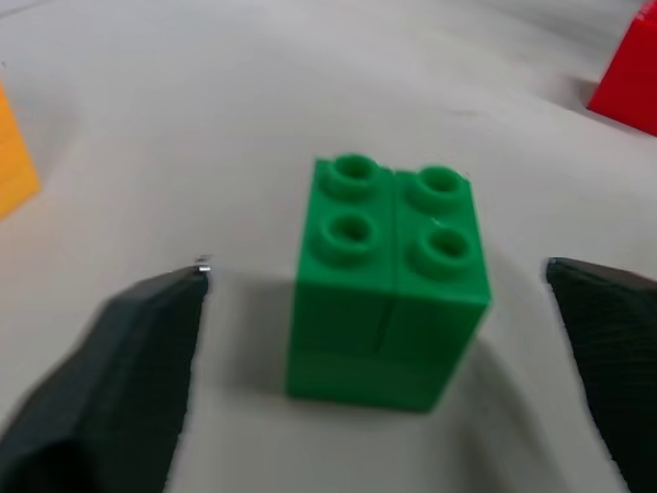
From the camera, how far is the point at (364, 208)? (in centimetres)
9 cm
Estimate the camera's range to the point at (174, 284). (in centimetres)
9 cm
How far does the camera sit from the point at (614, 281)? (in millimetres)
81 mm
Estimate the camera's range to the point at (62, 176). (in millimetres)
147 mm
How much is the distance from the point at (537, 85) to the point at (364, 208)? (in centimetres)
16 cm
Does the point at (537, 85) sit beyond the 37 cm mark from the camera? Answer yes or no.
No
